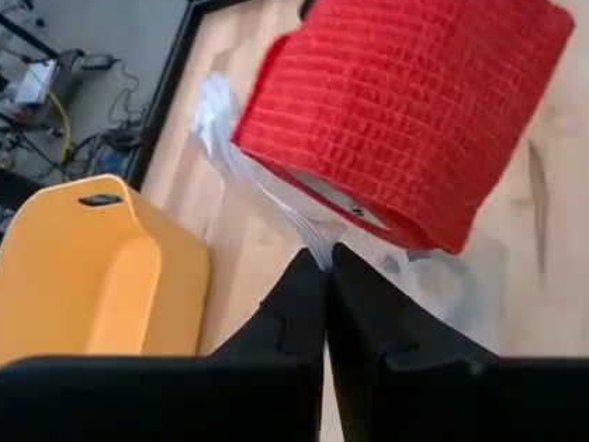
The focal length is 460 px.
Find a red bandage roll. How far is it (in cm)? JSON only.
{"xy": [401, 85], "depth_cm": 8.2}
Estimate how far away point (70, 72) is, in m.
2.999
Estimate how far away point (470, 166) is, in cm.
9.0
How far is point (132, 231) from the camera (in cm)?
48.7
